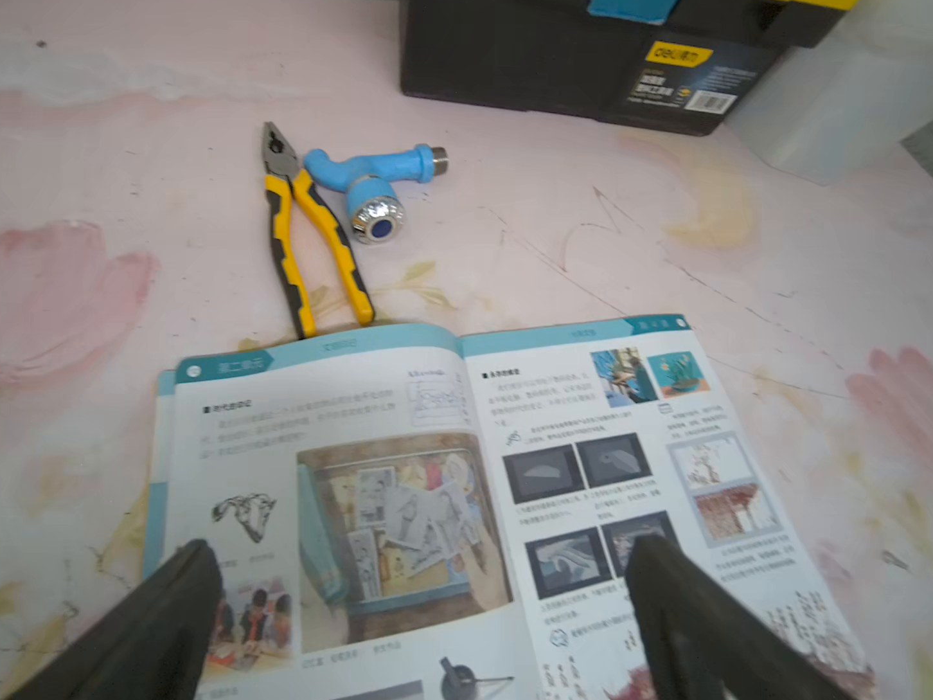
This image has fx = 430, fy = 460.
Question: Would lining up on the book at pixel (383, 409) mean heading right? (Y/N)
Answer: N

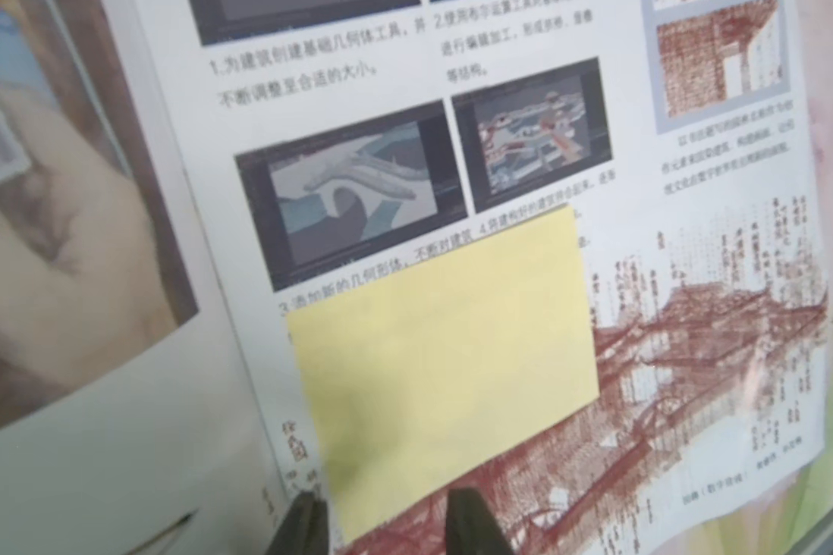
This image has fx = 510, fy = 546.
Question: Would lining up on the book at pixel (458, 45) mean heading right? (Y/N)
Answer: Y

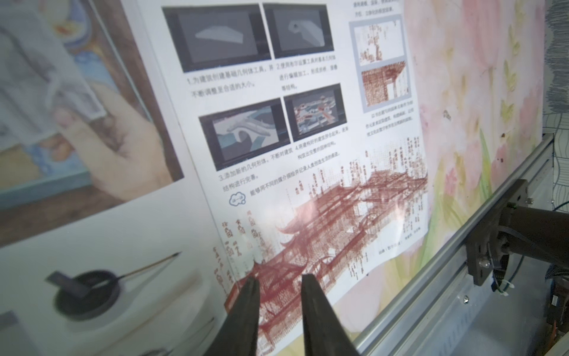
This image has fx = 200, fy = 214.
Question: Would lining up on the book at pixel (308, 123) mean heading right? (Y/N)
Answer: Y

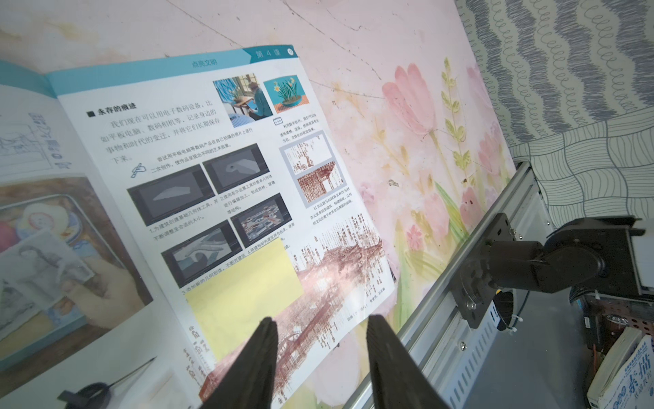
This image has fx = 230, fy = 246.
Question: Would lining up on the book mean heading right? (Y/N)
Answer: N

